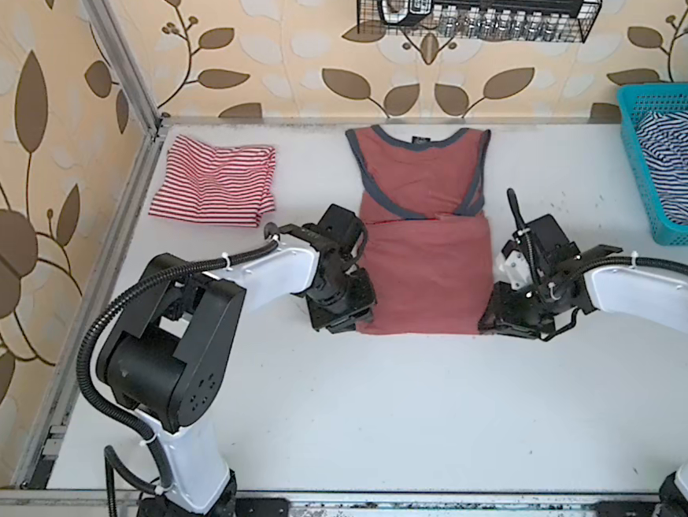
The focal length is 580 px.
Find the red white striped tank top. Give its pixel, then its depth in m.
(201, 182), 1.112 m
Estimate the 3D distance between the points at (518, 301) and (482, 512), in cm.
28.3
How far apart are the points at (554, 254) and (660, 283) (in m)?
0.191
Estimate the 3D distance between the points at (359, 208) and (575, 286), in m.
0.480
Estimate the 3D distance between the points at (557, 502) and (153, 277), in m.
0.618
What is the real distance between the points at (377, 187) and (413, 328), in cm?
29.6
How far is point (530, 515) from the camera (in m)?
0.773
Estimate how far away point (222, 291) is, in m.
0.514
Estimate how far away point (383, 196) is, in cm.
109.8
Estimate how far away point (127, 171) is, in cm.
121.0
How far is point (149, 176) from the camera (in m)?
1.155
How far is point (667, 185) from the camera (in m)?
1.088
